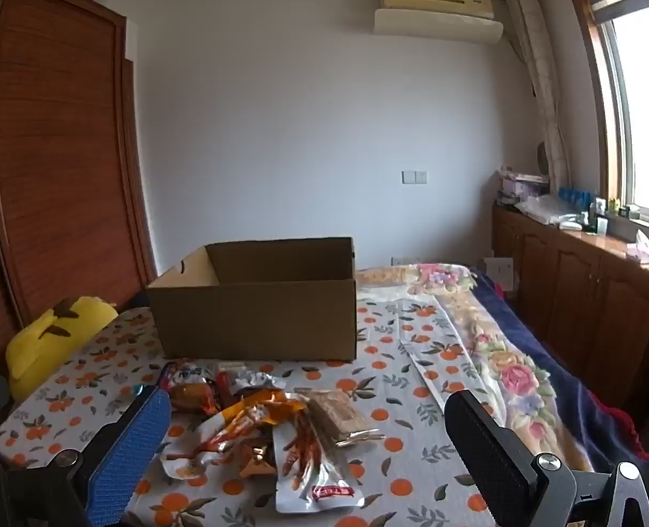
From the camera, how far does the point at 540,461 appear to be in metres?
0.060

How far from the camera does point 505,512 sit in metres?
0.058

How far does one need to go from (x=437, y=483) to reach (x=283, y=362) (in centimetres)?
27.6

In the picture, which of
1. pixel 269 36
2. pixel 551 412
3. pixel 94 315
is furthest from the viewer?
pixel 269 36

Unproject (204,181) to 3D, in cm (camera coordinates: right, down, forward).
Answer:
(-83.7, -59.6, 219.0)

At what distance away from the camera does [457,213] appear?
218.3cm

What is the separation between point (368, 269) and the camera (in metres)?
1.520

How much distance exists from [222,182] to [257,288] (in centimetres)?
197.6

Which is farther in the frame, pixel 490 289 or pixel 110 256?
pixel 490 289

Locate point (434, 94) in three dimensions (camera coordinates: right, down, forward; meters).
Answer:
(0.751, -1.153, 1.948)

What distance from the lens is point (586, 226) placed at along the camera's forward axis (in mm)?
1310

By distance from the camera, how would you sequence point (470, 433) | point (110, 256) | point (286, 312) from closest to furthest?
1. point (470, 433)
2. point (286, 312)
3. point (110, 256)

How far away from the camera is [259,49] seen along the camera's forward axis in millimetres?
1894

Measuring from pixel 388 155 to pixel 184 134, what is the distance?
142.2 centimetres

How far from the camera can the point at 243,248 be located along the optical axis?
0.646 metres

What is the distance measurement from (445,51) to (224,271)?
85.78 inches

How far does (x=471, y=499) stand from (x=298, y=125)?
85.92 inches

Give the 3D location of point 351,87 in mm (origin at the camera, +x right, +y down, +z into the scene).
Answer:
(186, -1169, 1972)

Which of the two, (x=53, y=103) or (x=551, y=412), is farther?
(x=53, y=103)

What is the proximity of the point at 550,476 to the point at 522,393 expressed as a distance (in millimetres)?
797

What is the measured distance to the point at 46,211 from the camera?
0.753 meters

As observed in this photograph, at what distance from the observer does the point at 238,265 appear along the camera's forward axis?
65.6cm

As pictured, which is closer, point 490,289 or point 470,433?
point 470,433
